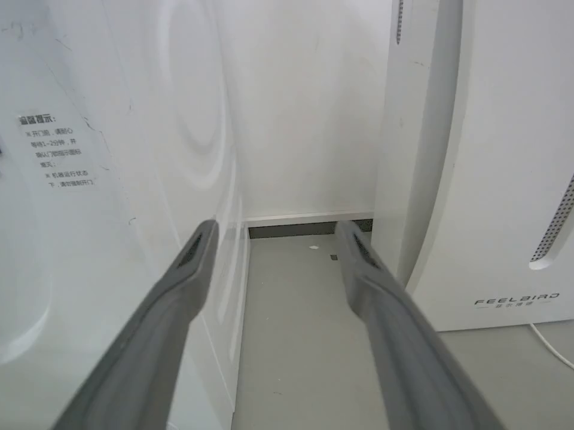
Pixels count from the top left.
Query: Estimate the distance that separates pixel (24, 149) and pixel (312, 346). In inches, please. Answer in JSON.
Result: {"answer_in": 21.3}
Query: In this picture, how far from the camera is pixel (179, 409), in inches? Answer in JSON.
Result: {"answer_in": 14.0}
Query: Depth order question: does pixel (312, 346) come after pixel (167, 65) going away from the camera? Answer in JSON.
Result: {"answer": true}
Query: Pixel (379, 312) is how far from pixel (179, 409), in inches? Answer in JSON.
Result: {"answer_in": 15.1}
